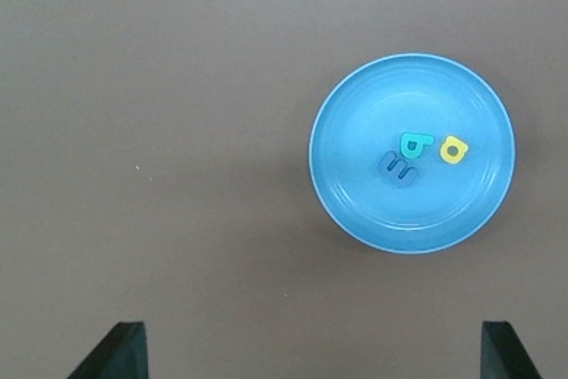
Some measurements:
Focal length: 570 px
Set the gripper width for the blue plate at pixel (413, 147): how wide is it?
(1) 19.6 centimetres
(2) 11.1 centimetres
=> 1
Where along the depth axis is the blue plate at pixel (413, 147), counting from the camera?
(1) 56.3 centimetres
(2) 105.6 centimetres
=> 1
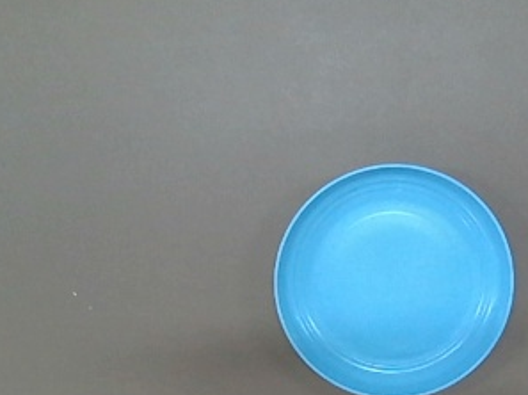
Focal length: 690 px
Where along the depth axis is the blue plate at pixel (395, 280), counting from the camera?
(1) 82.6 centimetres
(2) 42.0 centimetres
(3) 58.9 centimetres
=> 3
